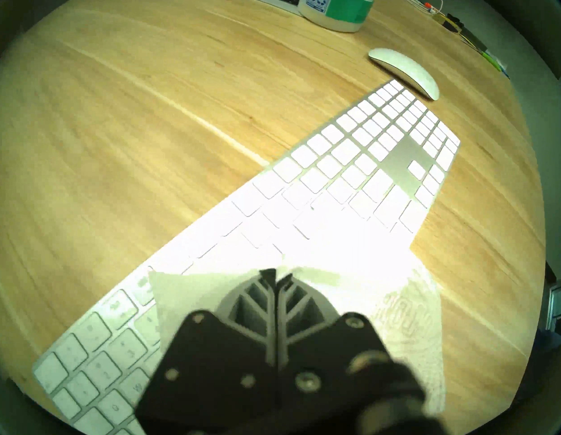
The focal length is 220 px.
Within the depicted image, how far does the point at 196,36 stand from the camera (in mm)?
220

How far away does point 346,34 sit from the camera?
0.29 m

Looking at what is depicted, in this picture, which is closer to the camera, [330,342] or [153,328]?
[330,342]

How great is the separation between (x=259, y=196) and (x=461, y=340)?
0.616 feet

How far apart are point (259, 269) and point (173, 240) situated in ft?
0.18

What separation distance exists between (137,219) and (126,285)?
44 mm

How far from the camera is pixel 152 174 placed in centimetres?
14.4

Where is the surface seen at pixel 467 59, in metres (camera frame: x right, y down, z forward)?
(0.477, -0.401, 0.425)

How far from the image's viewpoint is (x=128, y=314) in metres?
0.10

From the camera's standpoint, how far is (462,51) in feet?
1.48

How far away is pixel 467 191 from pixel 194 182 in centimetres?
26.0

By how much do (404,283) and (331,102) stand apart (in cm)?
17.7

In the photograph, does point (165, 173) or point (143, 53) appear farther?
point (143, 53)

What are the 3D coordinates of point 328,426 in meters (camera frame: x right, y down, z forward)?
(0.010, 0.045, 0.039)

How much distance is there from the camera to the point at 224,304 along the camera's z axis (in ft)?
0.29

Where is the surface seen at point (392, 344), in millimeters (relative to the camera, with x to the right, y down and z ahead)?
(69, 78, 124)

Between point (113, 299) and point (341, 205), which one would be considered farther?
point (341, 205)

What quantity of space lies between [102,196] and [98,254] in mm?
40

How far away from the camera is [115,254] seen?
12.0cm

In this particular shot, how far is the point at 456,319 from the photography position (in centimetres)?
14.6

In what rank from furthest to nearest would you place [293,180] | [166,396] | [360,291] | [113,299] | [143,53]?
[143,53], [293,180], [360,291], [113,299], [166,396]

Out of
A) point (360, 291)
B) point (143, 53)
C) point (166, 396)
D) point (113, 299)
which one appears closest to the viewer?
point (166, 396)

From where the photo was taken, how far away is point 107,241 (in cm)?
12.1
